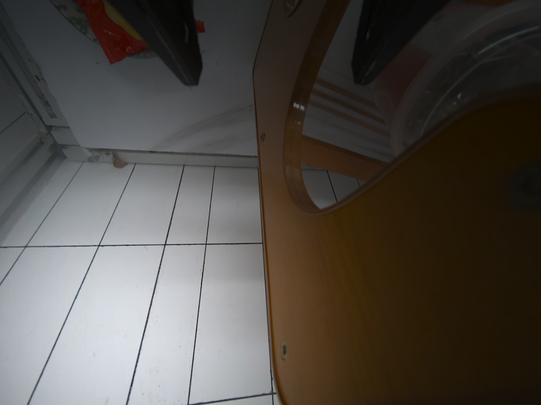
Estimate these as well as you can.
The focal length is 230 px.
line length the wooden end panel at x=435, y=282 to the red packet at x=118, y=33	0.272 m
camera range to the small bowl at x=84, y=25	0.198 m
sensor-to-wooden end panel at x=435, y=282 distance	0.051 m
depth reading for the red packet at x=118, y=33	0.199 m
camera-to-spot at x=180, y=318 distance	0.253 m
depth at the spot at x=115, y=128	0.325 m
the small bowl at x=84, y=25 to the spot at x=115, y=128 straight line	0.147 m
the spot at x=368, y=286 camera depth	0.067 m
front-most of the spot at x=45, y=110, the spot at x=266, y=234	The spot at x=266, y=234
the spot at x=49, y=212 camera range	0.315 m
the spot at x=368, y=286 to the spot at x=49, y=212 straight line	0.412 m
